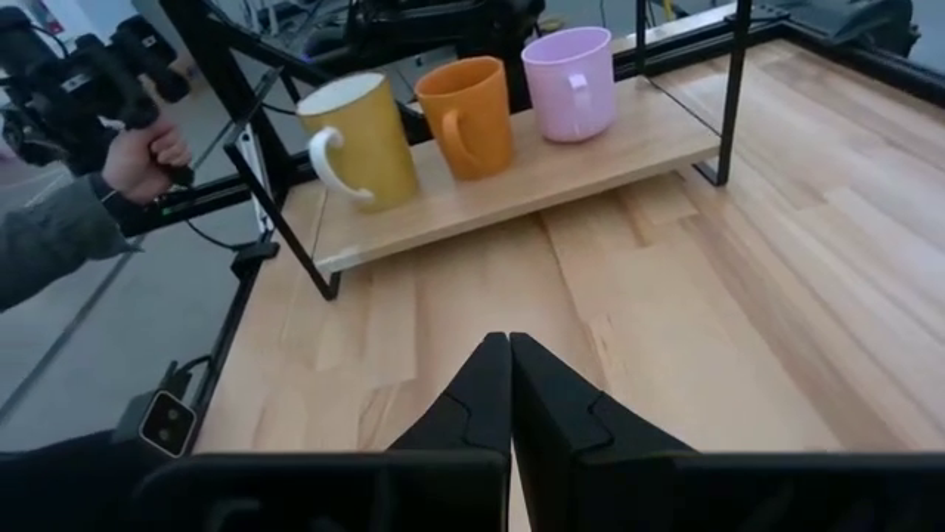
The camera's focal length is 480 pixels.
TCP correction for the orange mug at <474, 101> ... 0.5 cm left, 4.6 cm up
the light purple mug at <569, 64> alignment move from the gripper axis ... 8.0 cm right, 7.8 cm up
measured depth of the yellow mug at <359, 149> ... 45.1 cm
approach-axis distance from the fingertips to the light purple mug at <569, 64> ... 37.2 cm
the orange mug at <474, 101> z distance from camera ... 43.3 cm
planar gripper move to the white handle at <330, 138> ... 13.5 cm left, 1.6 cm up
